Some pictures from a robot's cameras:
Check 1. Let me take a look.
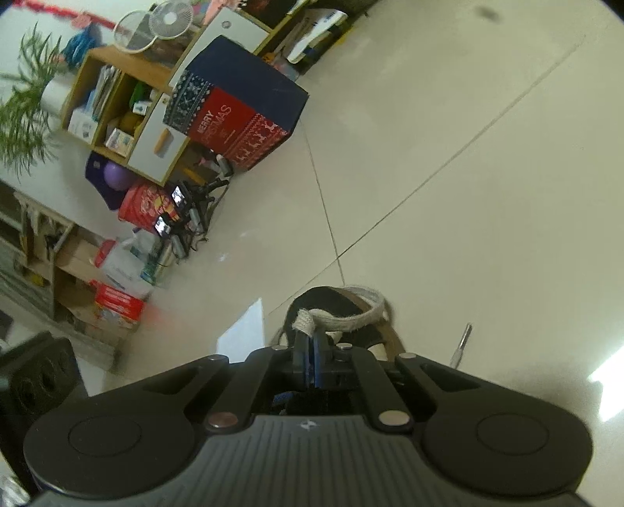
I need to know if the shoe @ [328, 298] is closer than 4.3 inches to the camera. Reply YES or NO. NO
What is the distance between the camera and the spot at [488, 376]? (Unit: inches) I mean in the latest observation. 5.4 inches
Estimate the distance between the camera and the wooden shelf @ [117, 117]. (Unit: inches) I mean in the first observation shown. 37.0 inches
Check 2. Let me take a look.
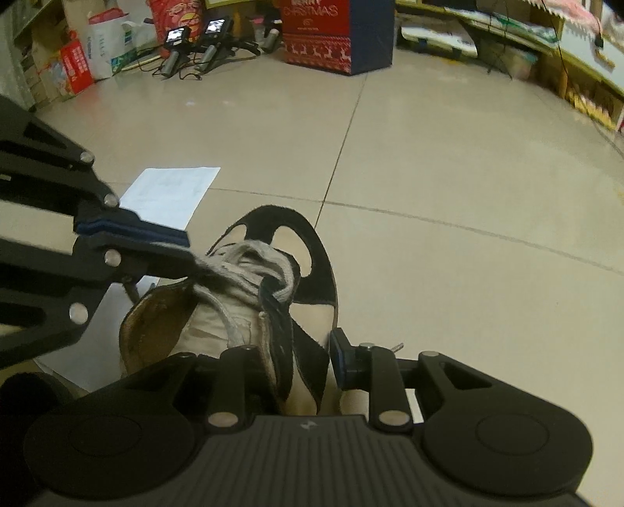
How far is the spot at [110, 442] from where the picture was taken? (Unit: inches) 1.5 inches
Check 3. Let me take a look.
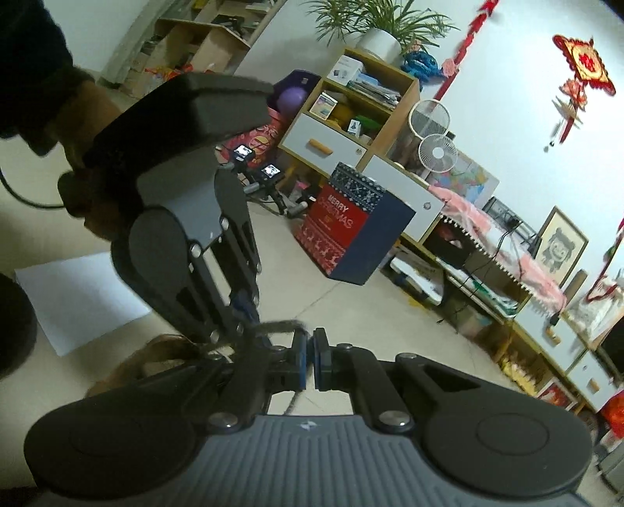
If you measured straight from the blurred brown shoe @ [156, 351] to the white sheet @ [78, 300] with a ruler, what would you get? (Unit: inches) 6.8 inches
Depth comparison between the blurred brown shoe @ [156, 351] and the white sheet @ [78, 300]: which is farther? the white sheet
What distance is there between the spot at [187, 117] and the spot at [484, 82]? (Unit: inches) 65.5 inches
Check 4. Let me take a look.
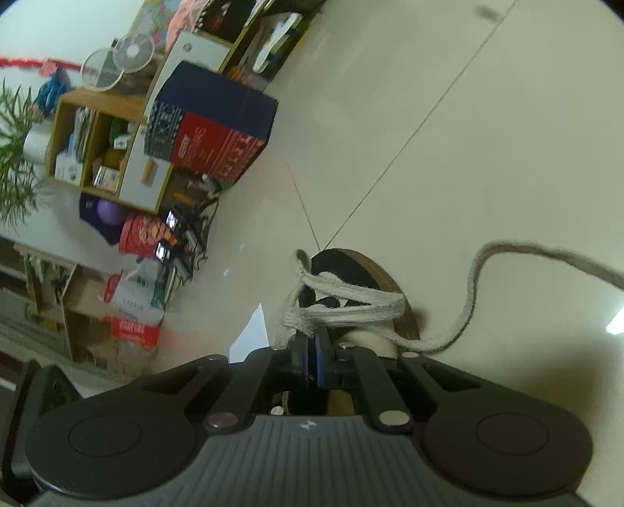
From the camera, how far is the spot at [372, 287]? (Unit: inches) 8.0 inches
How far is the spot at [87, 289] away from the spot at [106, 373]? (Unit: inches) 34.0 inches
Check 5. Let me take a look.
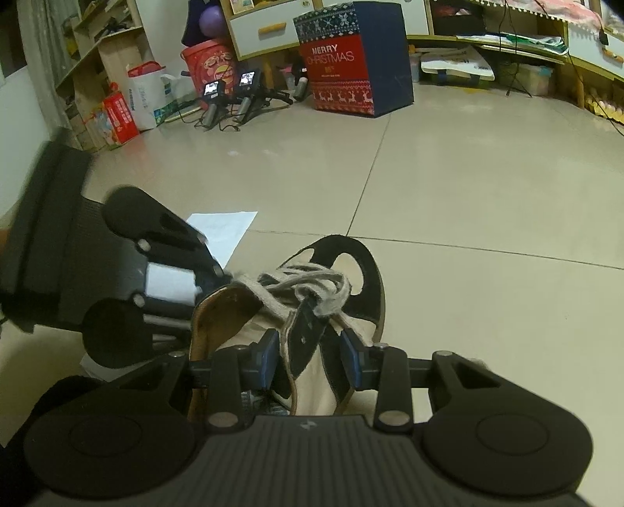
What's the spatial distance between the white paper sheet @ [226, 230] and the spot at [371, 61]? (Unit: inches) 19.9 inches
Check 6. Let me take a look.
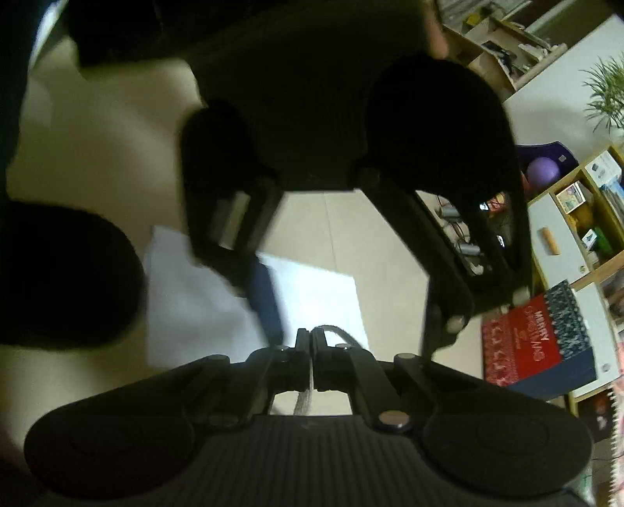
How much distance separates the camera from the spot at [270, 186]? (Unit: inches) 4.2 inches
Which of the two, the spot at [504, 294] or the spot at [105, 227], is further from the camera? the spot at [105, 227]
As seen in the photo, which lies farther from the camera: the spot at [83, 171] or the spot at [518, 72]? the spot at [518, 72]
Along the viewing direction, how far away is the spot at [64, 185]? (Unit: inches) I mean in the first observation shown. 49.7 inches
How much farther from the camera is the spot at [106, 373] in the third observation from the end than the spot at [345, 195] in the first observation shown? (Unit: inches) 61.0 inches
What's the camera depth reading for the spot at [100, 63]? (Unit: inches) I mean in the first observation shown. 28.1 inches
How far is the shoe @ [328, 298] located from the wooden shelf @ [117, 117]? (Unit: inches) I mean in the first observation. 50.9 inches
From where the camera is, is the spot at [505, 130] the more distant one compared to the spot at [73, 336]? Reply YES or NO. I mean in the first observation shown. NO
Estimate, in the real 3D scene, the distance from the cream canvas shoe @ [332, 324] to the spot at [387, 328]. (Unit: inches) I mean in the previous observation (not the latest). 3.7 inches
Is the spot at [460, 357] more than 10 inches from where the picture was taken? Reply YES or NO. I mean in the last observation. YES
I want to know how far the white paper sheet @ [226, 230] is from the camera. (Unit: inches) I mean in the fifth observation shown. 15.5 inches
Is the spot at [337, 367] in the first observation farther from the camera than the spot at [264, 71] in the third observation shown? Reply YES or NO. NO
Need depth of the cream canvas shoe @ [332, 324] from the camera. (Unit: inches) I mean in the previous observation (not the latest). 6.4 inches
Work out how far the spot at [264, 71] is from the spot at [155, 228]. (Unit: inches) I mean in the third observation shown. 72.5 inches
